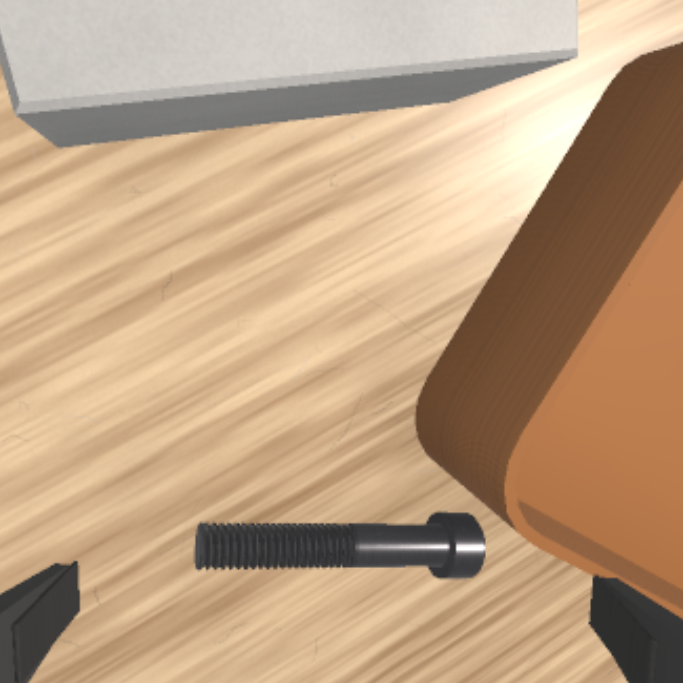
The surface at (141, 391) is at a depth of 14.1 centimeters.
Measured point to point, the surface at (122, 494) and the bolt near (347, 545) are 5.9 centimeters apart.
The bolt near (347, 545) lies at roughly 15.3 centimeters from the camera.
In this image, the depth of the surface at (282, 599) is roughly 16.5 centimeters.
